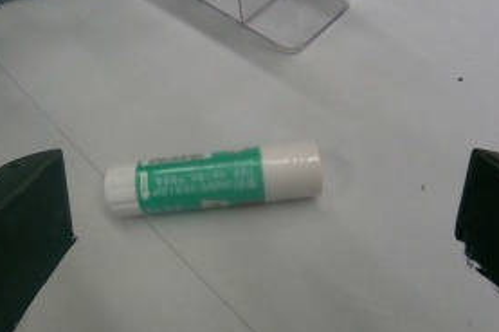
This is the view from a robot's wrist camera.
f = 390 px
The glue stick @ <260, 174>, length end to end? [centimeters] 9.6
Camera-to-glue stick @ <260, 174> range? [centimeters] 16.9
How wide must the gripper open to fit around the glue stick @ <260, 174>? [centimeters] 2.3
